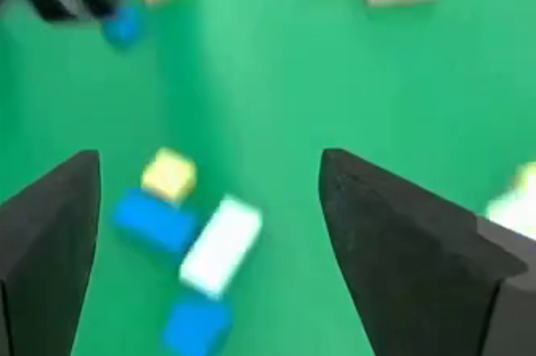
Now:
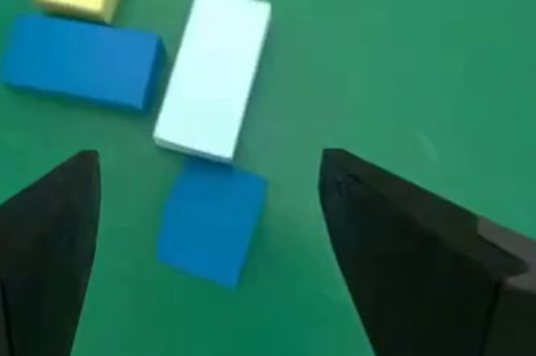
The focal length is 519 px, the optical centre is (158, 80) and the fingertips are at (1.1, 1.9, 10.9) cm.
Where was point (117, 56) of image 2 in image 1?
[173, 222]
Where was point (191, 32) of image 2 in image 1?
[214, 219]
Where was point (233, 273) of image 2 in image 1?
out of view
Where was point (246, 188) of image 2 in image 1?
[220, 314]
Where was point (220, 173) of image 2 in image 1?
[209, 303]
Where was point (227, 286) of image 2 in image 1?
out of view
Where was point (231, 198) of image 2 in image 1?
[211, 317]
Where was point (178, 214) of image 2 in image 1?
[180, 317]
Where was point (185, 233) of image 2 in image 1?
[181, 329]
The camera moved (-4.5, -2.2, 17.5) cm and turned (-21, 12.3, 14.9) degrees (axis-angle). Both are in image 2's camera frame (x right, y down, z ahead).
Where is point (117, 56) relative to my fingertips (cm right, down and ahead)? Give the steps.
In image 1: (173, 222)
Lens distortion: small
Corrected for the turn = (173, 222) rotated by (21, -12.3, -14.9) degrees = (73, 36)
Parallax in x = 73 - 117 = -44 px
Pixels from centre = 73 - 158 = -85 px
Depth = (focal length * move right - pixels from centre * move ahead) / parallax = (519 * (-4.5) - (-85) * 17.5) / (-44) = (-2335.5 - (-1487.5)) / (-44) = -848 / (-44) = 19.3 cm
Right of the camera = (x - centre x) * depth / focal length = (117 - 158) * 19.3 / 519 = -1.5 cm
Down from the camera = (y - centre y) * depth / focal length = (56 - 80) * 19.3 / 519 = -0.9 cm
Offset = (right, down, depth) - fingertips = (-1.5, -0.9, 19.3) - (1.1, 1.9, 10.9) = (-2.6, -2.8, 8.4) cm
Is that point where the fingertips would close? no
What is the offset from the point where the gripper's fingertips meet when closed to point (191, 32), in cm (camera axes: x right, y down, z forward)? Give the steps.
In image 1: (214, 219)
Lens distortion: small
Corrected for the turn = (214, 219) rotated by (21, -12.3, -14.9) degrees = (111, 23)
Parallax in x = 111 - 191 = -80 px
Pixels from centre = 111 - 158 = -47 px
Depth = (focal length * move right - pixels from centre * move ahead) / parallax = (519 * (-4.5) - (-47) * 17.5) / (-80) = (-2335.5 - (-822.5)) / (-80) = -1513 / (-80) = 18.9 cm
Right of the camera = (x - centre x) * depth / focal length = (191 - 158) * 18.9 / 519 = 1.2 cm
Down from the camera = (y - centre y) * depth / focal length = (32 - 80) * 18.9 / 519 = -1.7 cm
Offset = (right, down, depth) - fingertips = (1.2, -1.7, 18.9) - (1.1, 1.9, 10.9) = (0.1, -3.6, 8.0) cm
Is that point where the fingertips would close? no
